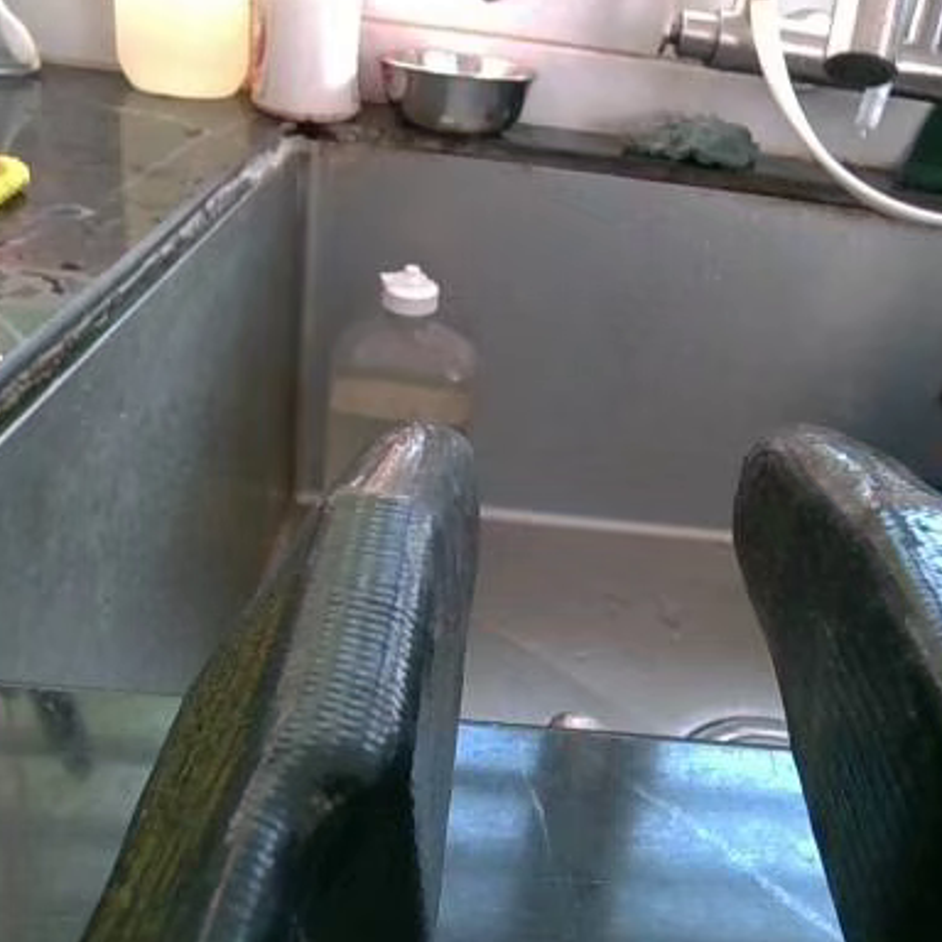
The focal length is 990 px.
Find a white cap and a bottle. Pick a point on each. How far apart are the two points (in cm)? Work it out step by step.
White cap: pixel (410, 293), depth ~ 48.9 cm
Bottle: pixel (403, 366), depth ~ 50.4 cm
Difference across the image ~ 3.6 cm
Depth difference = 50.4 - 48.9 = 1.5 cm
Distance = sqrt(difference across the image**2 + depth difference**2) = sqrt(3.6**2 + 1.5**2) = 3.9 cm
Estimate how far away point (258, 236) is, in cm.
41.9
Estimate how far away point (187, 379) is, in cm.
33.0
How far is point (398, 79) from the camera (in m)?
0.50
